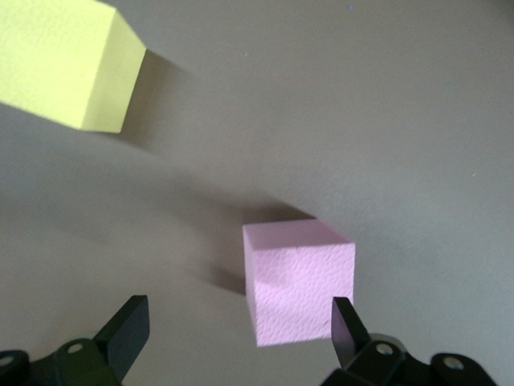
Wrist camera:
If the yellow block at (x=64, y=61) were mistakenly moved to exactly where the loose pink block at (x=299, y=281) is, would it shift to the left or right? -> right
Would 'it's to the left of the yellow block at (x=64, y=61)' be a correct hint for locating the loose pink block at (x=299, y=281) in this photo? -> no
If you convert top-origin pixel y to y-up coordinates using y' = height - y, which has the smaller y', the yellow block at (x=64, y=61) or the loose pink block at (x=299, y=281)? -> the loose pink block
If a scanner read this picture from top to bottom, which of the yellow block at (x=64, y=61) or the loose pink block at (x=299, y=281) would get scanned last? -> the loose pink block
